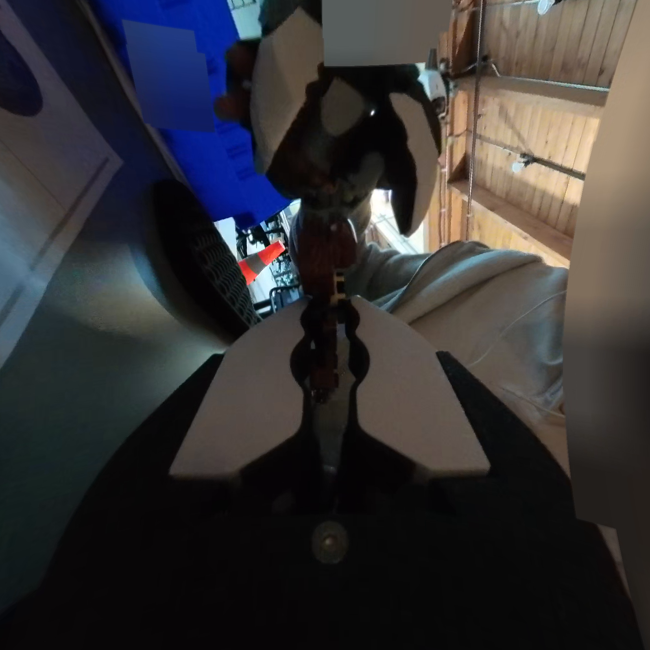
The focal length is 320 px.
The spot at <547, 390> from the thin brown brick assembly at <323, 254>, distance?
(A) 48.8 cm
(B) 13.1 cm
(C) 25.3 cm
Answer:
(C)
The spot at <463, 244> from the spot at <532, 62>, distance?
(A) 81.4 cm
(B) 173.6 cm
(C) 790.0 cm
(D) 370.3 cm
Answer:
(D)
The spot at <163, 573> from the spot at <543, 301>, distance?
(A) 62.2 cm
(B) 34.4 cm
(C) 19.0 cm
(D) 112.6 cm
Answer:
(B)
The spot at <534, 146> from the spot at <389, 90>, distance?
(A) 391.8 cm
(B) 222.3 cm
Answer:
(A)
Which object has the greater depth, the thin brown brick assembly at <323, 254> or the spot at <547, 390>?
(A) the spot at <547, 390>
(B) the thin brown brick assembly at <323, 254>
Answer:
(A)
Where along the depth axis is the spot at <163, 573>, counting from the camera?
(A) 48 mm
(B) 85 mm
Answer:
(A)
